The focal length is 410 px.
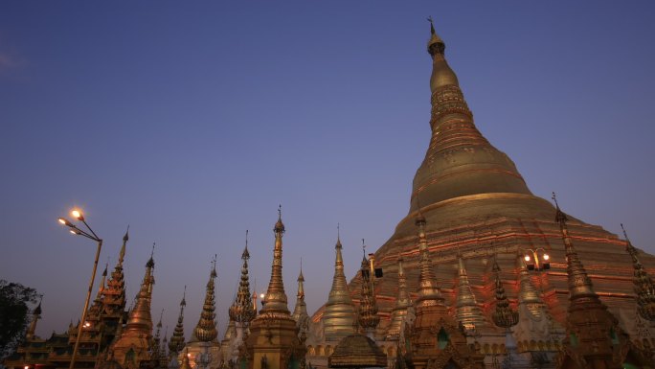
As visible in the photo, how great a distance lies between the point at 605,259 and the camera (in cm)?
2491

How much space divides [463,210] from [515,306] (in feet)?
38.8

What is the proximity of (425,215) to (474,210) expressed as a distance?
4376mm

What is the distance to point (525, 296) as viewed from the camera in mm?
20156

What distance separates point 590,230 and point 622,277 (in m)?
6.16

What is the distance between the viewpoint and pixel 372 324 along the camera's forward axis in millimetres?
13711

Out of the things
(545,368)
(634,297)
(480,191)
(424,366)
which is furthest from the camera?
(480,191)

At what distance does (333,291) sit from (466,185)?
18.7m

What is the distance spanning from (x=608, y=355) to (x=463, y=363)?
4076 mm

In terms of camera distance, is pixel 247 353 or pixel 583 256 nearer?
pixel 247 353

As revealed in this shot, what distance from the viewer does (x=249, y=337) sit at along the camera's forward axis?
39.0ft

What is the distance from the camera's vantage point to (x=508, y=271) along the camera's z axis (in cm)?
2483

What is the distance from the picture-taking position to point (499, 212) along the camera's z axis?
102 feet

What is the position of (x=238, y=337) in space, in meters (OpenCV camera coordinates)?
(-3.67, 6.35, 16.91)

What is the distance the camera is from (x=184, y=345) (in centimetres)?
2347

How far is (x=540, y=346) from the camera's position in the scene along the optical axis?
17.4m

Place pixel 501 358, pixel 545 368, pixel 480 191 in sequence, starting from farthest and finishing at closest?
pixel 480 191 → pixel 501 358 → pixel 545 368

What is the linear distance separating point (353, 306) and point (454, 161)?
2086 centimetres

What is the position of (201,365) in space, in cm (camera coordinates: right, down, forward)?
(-491, 706, 1591)

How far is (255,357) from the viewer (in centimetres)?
1128

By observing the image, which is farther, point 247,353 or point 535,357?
point 535,357

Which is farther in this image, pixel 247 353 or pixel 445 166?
pixel 445 166

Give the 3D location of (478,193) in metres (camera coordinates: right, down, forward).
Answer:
(12.45, 0.71, 33.69)
